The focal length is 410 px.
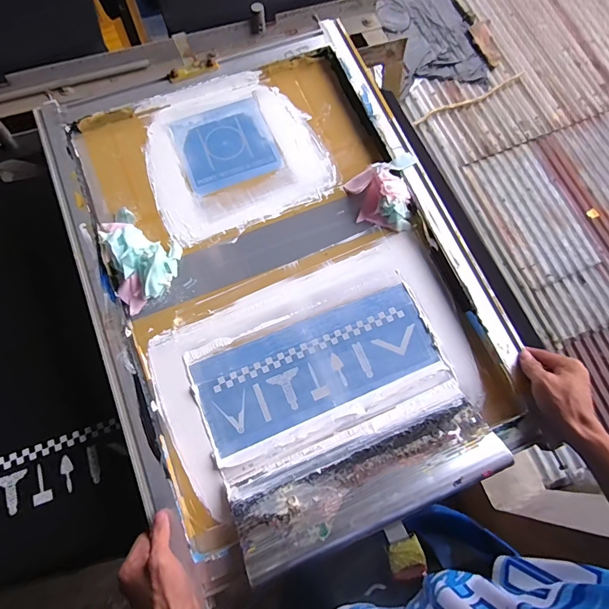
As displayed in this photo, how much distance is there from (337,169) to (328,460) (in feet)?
1.460

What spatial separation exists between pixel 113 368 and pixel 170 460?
14.3 cm

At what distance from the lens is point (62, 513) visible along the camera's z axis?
0.557 m

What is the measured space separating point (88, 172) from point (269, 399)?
0.463 meters

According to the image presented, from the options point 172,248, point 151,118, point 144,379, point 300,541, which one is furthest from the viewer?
point 151,118

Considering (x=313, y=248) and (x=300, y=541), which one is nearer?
(x=300, y=541)

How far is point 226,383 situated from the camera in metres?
0.562

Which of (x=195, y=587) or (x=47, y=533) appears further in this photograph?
(x=47, y=533)

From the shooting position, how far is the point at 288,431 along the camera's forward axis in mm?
544

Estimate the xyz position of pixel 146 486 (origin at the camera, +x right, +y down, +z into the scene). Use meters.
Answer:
(-0.198, 0.227, 0.504)

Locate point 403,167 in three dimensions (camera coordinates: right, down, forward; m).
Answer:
(0.155, -0.215, 0.644)

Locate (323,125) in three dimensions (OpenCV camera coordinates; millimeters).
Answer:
(32, -304, 693)

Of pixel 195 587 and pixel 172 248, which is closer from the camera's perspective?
pixel 195 587

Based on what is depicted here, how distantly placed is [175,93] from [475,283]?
0.572m

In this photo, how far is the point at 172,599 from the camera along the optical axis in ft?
1.390

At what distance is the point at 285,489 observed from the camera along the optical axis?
0.499 metres

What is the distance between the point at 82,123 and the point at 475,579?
80.7 centimetres

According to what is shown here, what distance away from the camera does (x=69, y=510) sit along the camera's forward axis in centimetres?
55.7

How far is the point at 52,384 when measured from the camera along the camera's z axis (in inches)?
24.86

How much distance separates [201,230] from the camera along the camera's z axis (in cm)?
62.7

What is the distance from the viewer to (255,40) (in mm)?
917

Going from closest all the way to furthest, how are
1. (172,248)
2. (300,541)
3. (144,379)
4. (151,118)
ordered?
(300,541) → (144,379) → (172,248) → (151,118)

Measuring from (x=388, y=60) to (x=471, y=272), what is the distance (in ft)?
1.874
